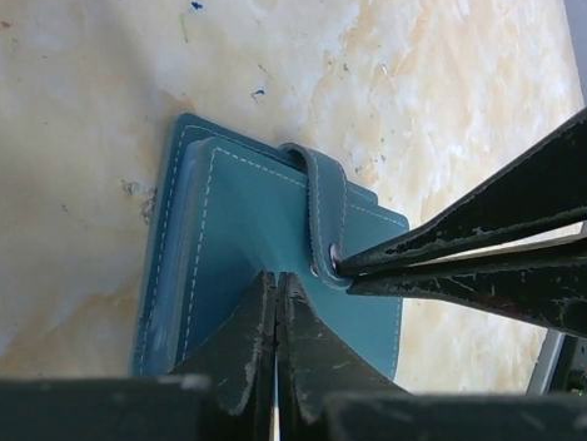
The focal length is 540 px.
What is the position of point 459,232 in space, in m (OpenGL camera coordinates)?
(0.039, -0.003, -0.129)

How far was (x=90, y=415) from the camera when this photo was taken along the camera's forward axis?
0.104 ft

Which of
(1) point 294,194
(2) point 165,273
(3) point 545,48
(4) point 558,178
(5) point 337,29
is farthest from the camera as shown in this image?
(3) point 545,48

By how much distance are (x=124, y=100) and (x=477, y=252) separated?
98 millimetres

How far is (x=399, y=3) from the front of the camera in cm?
25.4

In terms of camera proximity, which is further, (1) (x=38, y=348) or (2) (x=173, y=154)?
(2) (x=173, y=154)

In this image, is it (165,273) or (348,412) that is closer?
(348,412)

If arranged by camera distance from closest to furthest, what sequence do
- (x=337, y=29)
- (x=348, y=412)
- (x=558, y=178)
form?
(x=348, y=412) < (x=558, y=178) < (x=337, y=29)

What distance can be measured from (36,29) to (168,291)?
0.231ft

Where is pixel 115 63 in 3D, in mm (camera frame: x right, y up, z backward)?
(-47, 41, -140)

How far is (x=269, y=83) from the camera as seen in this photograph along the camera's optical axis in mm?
184

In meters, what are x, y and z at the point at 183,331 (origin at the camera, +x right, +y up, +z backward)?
(-0.027, -0.027, -0.132)

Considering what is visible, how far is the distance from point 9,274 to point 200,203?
4.7 cm

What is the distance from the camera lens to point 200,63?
6.34 inches

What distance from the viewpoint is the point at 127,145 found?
0.142m

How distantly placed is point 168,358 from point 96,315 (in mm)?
21

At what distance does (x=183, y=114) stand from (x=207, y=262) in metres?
0.045

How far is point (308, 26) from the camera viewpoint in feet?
0.661

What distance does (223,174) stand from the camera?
0.471ft

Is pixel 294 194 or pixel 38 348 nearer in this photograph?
pixel 38 348

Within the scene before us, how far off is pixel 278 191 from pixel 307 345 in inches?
2.80

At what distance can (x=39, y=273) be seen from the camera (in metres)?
0.123

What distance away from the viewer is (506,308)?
0.123 m
